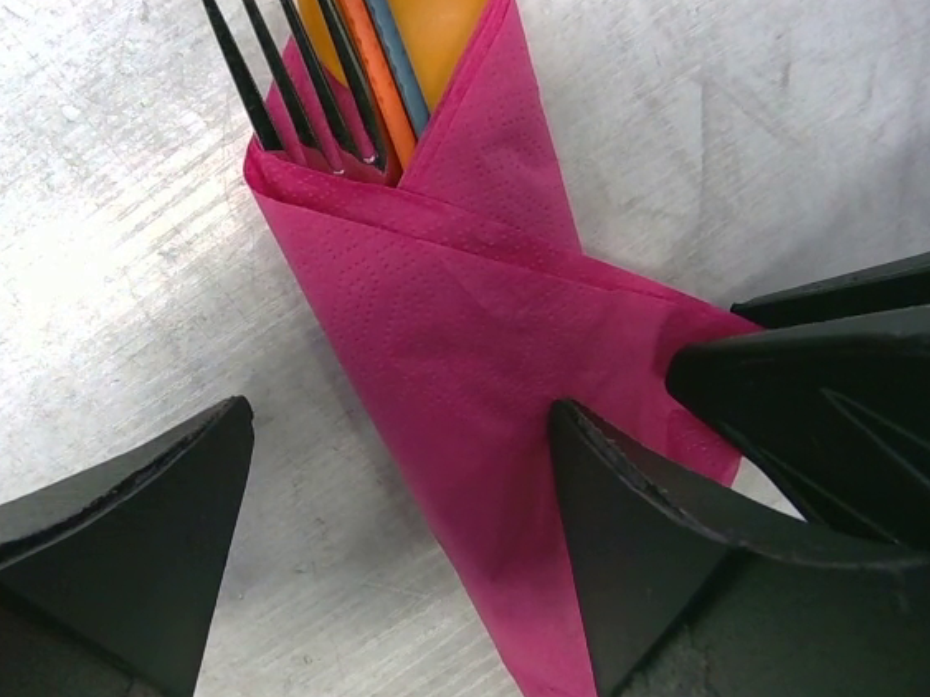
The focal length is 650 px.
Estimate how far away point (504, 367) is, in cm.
14.7
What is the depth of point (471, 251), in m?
0.140
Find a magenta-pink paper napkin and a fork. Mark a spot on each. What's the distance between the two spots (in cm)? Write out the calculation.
Magenta-pink paper napkin: at (458, 299), depth ≈ 14.1 cm
Fork: at (250, 93), depth ≈ 13.4 cm
Gap in the image plane ≈ 6.1 cm
Depth gap = 14.1 - 13.4 = 0.7 cm
Total distance = √(gap in the image plane² + depth gap²) = √(6.1² + 0.7²) = 6.1 cm
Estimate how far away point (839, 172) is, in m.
0.159
